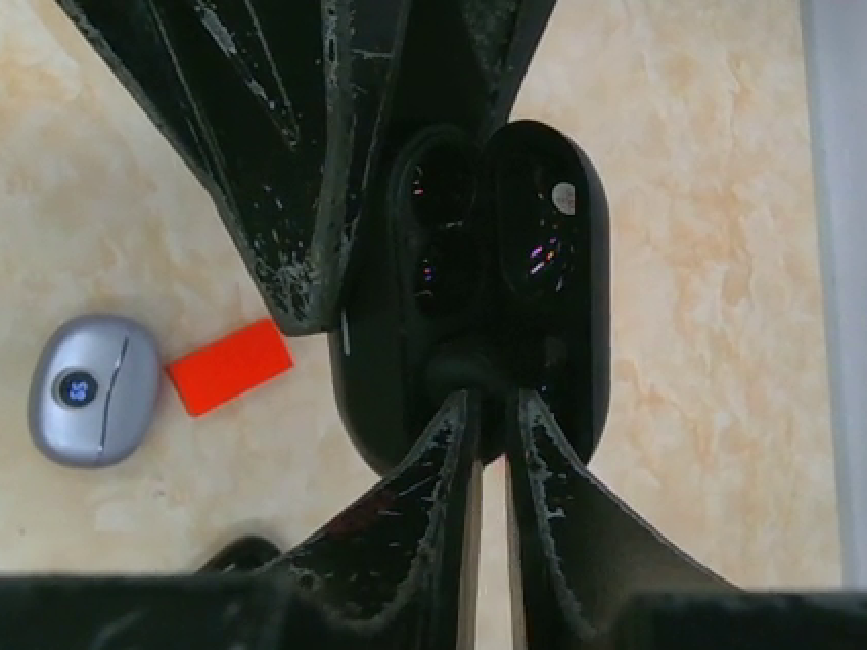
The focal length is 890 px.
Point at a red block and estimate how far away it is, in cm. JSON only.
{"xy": [225, 368], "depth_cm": 39.2}
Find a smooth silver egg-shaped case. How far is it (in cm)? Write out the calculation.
Position in the image: (99, 354)
Edges: (79, 465), (109, 315)
Apparent size = sqrt((109 - 79)^2 + (465 - 315)^2) = 153 px
Physical size ≈ 6.1 cm
Depth = focal length * physical size / apparent size = 890 * 6.1 / 153 = 35.5 cm
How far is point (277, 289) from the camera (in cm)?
14.8
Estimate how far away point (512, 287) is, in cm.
14.9
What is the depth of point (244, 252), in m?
0.148
